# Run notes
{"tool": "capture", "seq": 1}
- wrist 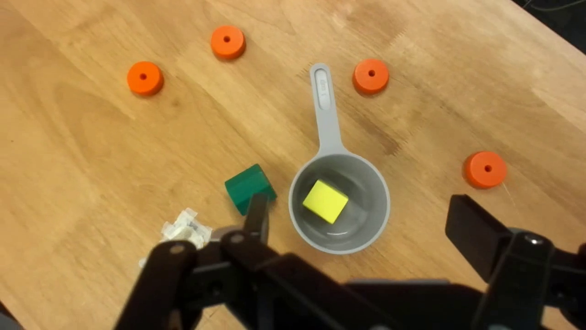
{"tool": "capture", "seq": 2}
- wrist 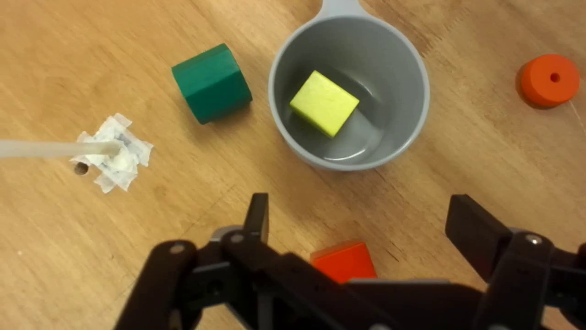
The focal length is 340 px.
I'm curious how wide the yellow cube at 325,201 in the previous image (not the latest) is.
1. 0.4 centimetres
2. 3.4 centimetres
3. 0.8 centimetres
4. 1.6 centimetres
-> 2.
